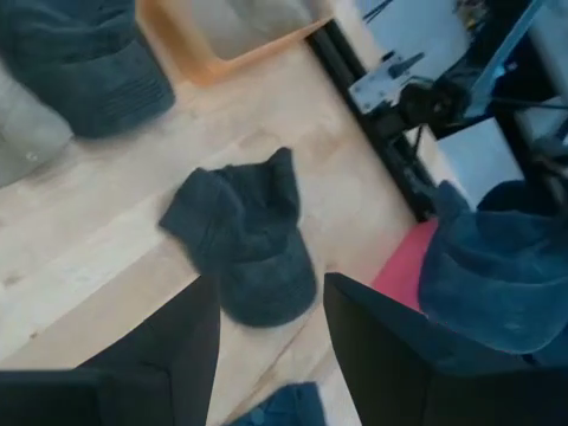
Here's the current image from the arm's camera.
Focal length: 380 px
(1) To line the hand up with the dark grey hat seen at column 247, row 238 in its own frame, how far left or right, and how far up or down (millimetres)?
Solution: right by 5; down by 102
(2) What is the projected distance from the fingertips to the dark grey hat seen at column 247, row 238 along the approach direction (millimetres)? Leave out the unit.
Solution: 271
